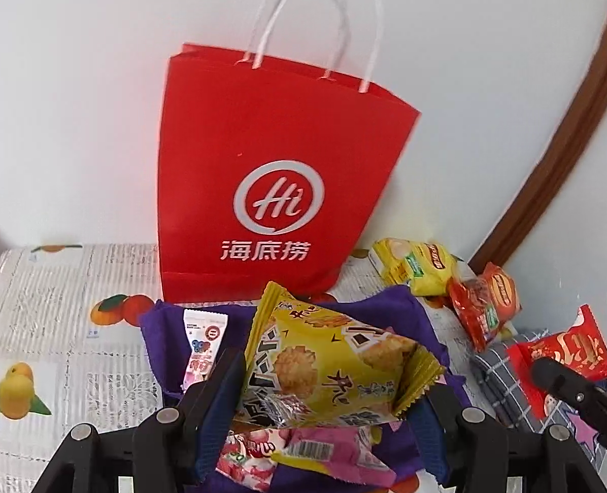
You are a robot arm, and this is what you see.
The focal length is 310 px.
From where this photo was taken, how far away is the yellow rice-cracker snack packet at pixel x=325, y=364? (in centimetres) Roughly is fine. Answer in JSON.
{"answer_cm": 9}
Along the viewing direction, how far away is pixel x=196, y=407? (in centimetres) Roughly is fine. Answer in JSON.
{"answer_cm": 8}
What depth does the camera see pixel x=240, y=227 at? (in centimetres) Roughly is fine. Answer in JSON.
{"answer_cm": 30}
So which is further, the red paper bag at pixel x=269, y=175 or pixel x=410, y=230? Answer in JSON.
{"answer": "pixel x=410, y=230"}
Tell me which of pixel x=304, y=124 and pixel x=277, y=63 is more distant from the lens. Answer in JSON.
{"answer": "pixel x=277, y=63"}
